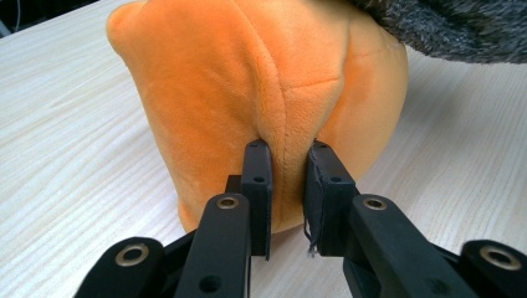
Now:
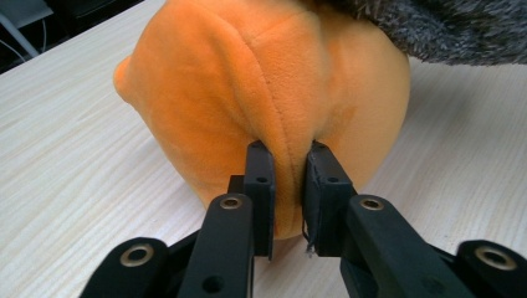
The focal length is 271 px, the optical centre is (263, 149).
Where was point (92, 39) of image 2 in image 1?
[72, 23]
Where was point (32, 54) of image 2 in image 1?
[4, 32]
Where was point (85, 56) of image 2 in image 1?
[62, 40]
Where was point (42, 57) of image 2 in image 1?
[14, 37]
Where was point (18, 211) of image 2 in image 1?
out of view
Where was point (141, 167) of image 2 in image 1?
[116, 160]
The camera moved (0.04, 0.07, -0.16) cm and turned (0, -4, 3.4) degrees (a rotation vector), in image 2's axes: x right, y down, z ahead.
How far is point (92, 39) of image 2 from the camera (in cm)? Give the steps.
Match in image 1: (72, 23)
Lens distortion: small
Without the rotation = (72, 23) rotated by (0, 4, -3.4) degrees = (92, 39)
Parallax in x = 92 − 92 = 0 px, too small to triangulate
Depth ≈ 33.8 cm
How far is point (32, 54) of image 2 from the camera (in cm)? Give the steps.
Match in image 1: (4, 32)
Lens distortion: small
Without the rotation = (4, 32) rotated by (0, 4, -3.4) degrees = (32, 53)
Parallax in y = 53 − 54 = -1 px, too small to triangulate
Depth ≈ 157.2 cm
